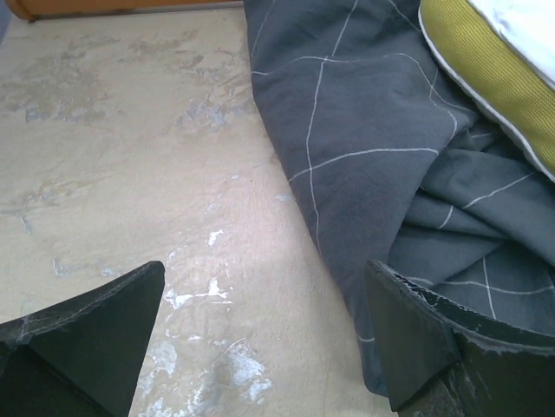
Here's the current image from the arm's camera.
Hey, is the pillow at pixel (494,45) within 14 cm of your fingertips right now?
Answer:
Nope
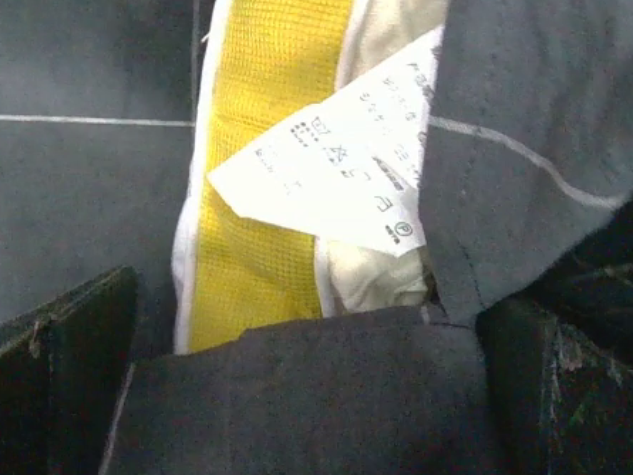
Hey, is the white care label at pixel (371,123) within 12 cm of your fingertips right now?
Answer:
Yep
